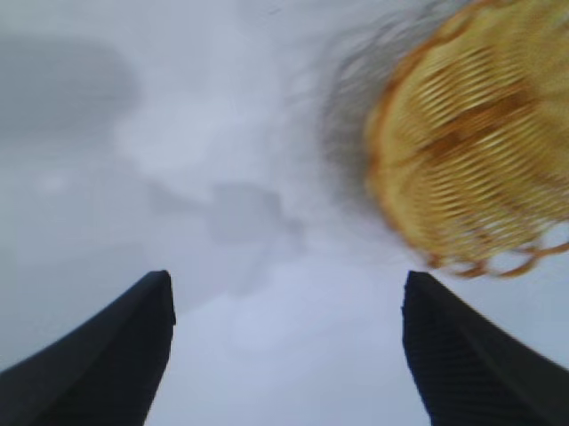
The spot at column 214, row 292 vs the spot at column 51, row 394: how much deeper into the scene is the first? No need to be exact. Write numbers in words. one hundred sixty millimetres
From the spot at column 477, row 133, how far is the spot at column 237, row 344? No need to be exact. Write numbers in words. one hundred fifty-eight millimetres
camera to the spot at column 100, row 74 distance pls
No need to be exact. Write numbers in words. one hundred ninety-seven millimetres
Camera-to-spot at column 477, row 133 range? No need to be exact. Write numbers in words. two hundred twenty millimetres
